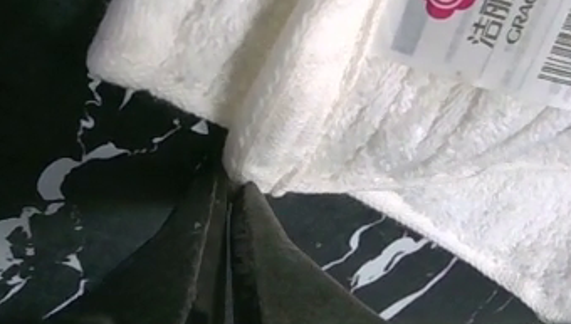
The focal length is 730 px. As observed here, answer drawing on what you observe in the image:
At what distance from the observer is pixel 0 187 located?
12.4 centimetres

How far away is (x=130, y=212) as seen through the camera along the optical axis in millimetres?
143

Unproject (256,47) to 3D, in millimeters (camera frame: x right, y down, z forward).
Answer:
(-5, -20, 129)

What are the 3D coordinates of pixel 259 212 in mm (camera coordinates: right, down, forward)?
(-4, 8, 122)

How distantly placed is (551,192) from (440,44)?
0.09 metres

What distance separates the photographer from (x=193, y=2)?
0.384ft

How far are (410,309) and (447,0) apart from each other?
0.388 ft

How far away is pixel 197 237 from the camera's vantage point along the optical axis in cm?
10.8

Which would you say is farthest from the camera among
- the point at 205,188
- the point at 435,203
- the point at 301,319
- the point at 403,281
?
the point at 403,281

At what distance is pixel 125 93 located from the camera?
0.12 metres

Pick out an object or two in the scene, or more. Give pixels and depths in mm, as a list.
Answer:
- barcode label (529, 4): 144 mm

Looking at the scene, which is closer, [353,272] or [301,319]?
[301,319]

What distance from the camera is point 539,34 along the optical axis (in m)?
0.15

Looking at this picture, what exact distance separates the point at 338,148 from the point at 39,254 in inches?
2.48

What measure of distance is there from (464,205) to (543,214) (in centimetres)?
3.2

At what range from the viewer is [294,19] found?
127 millimetres

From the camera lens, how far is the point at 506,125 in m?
0.16

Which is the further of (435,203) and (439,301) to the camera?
(439,301)
